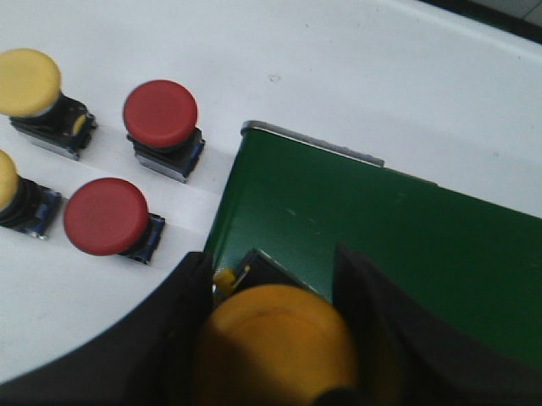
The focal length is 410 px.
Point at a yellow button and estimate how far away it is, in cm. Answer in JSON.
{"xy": [29, 74], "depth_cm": 21.3}
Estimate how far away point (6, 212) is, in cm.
21.7
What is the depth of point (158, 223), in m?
0.253
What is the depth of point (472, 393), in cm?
5.9
